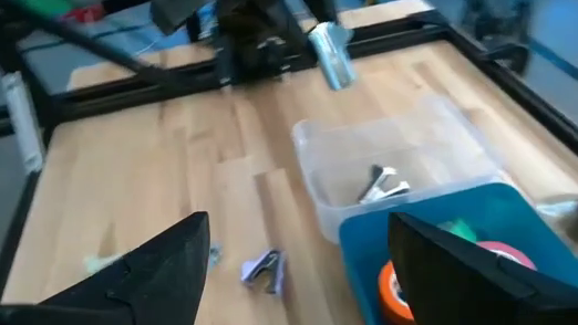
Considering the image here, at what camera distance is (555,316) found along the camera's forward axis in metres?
0.053

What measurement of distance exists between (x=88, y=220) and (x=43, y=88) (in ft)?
0.867

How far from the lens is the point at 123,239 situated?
43.8 centimetres

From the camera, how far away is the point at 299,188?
1.549 ft

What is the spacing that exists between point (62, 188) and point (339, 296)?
1.374 feet

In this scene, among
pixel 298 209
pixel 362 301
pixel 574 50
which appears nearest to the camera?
pixel 362 301

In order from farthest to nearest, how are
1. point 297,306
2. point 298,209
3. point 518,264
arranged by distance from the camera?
point 298,209
point 297,306
point 518,264

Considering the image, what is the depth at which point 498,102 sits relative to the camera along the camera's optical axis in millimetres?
558

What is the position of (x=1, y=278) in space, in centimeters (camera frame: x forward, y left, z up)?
(41.2, 35.0, -14.1)

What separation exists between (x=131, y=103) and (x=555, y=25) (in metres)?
2.708

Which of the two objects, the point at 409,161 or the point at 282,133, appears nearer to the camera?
the point at 409,161

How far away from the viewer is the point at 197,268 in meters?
0.090

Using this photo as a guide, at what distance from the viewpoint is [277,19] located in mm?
246

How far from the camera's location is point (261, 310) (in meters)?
0.367

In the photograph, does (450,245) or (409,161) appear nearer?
(450,245)

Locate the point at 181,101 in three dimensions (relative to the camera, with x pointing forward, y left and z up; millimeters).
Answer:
(625, 192, 109)

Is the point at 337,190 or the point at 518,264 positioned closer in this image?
the point at 518,264

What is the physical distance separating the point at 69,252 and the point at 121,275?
44.8 cm

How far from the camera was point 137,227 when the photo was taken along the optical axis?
0.449m

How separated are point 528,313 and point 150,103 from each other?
653mm

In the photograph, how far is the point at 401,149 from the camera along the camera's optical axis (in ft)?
1.661

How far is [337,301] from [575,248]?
0.244m

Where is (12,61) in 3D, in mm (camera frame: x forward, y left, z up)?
(518, 422, 155)
